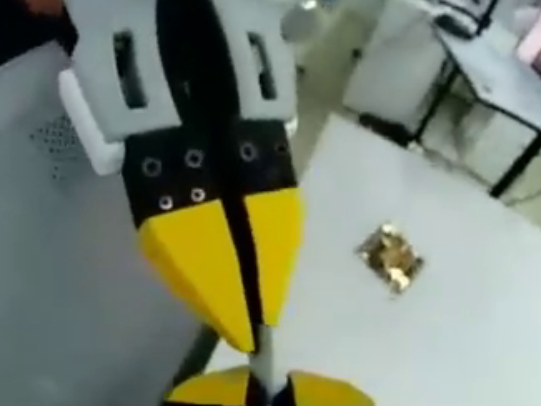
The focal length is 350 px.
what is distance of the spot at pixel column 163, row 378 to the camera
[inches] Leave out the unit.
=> 8.6
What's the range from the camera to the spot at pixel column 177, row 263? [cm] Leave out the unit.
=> 8.8
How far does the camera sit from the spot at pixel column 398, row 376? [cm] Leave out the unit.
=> 25.7
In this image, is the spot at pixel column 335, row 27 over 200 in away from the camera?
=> no
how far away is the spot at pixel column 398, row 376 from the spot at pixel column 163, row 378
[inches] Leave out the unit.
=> 7.4
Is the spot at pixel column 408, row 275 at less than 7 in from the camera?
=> no
